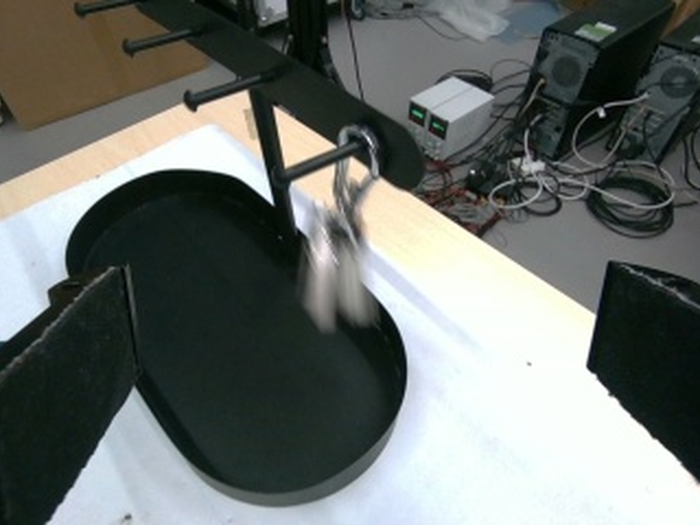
1. I need to know which is nearer the camera, the tray at (232, 362) or the rack at (287, 75).
The rack is the nearer one.
2. How far off is the surface at (187, 252) from whoever took this picture?
Maybe 37.7 centimetres.
3. Tell which is farther away: the surface at (318, 475) or the surface at (162, 31).
the surface at (162, 31)
4. how far away is the surface at (512, 469) from the rack at (287, 75)
Estimated: 24.3 centimetres.
